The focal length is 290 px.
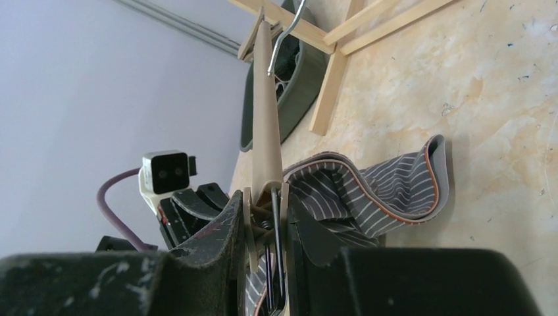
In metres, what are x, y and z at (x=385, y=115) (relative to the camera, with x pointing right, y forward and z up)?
(0.119, 0.319, 0.050)

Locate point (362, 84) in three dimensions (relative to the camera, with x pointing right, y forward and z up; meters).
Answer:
(0.111, 0.379, 0.101)

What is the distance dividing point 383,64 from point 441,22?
0.078 meters

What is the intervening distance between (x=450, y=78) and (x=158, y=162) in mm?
290

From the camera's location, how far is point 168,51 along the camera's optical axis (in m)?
0.849

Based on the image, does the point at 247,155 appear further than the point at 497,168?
Yes

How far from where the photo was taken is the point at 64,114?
0.711 metres

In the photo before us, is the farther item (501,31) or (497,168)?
(501,31)

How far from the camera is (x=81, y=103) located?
73.0 centimetres

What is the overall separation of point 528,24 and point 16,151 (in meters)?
0.923

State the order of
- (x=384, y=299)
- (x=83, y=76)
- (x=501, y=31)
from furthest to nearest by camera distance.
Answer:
(x=83, y=76), (x=501, y=31), (x=384, y=299)

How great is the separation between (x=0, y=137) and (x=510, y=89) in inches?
36.60

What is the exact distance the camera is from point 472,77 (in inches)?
9.28

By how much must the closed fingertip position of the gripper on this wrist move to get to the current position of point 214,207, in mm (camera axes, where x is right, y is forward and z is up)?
(-58, 124, -25)

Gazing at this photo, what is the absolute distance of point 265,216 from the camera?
0.456ft

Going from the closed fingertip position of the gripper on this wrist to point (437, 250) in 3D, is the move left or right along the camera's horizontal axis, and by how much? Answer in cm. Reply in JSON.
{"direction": "right", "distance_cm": 2.4}

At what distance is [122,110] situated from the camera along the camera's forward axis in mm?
770

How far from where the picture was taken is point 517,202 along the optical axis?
179mm

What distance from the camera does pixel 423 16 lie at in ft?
1.024

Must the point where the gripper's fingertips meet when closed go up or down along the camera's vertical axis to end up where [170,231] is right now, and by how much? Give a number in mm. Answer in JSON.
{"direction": "down", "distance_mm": 45}

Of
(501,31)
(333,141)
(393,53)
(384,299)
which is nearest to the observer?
(384,299)

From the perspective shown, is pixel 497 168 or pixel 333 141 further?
pixel 333 141

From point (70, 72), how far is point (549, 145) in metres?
0.928

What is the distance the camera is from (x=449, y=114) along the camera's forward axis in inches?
9.62

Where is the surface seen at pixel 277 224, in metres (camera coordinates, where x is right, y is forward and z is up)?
(-0.001, 0.126, -0.028)

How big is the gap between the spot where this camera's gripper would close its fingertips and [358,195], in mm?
83

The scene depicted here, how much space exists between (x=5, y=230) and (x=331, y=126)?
75.3cm
